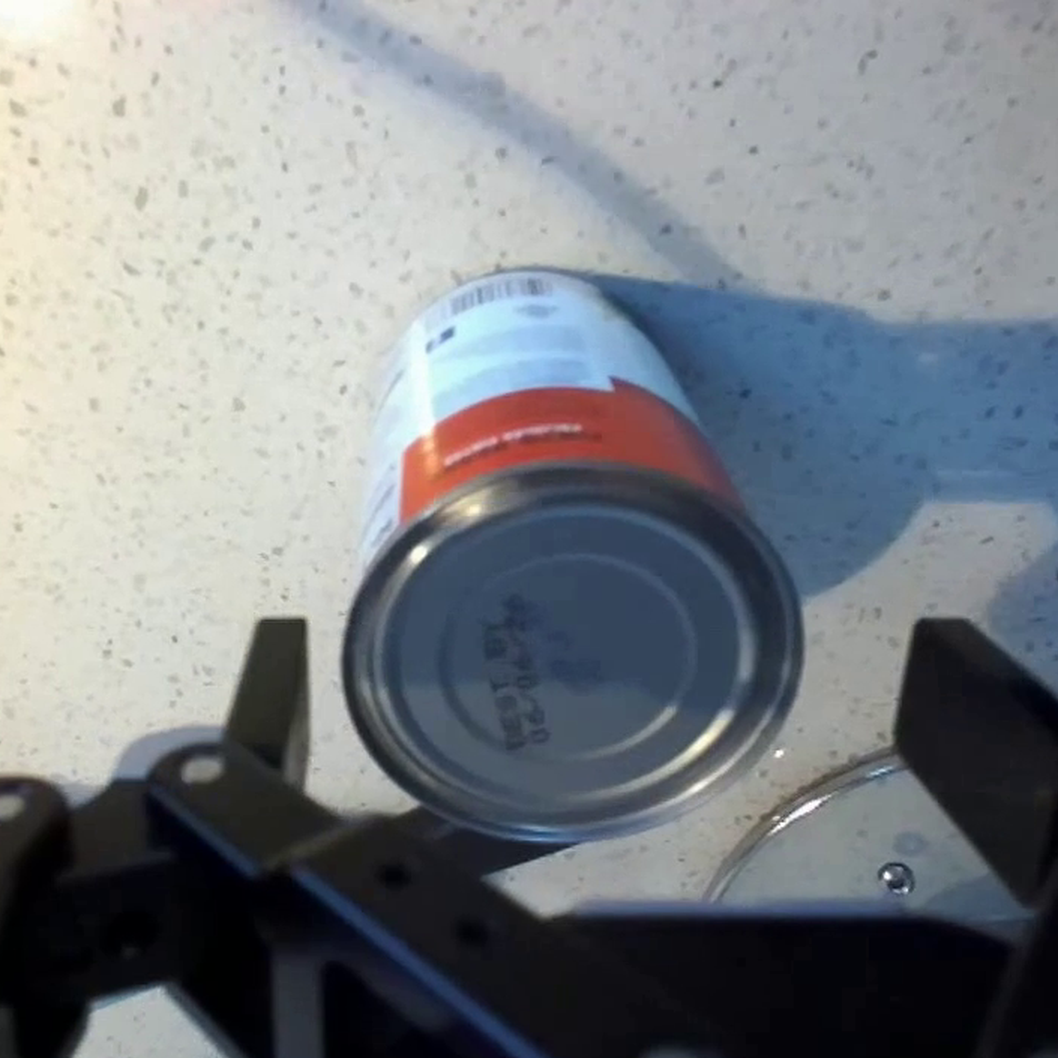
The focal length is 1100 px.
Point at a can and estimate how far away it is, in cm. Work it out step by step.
Location: (575, 647)
Endpoints: (344, 680), (720, 463)
Size in pixels = √((720 - 344)² + (680 - 463)²) = 434 px
Physical size ≈ 7.0 cm
Depth = focal length · physical size / size in pixels = 1100 · 7.0 / 434 = 17.7 cm
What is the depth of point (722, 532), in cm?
16.4
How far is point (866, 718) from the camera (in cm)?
31.9
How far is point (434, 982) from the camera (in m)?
0.080
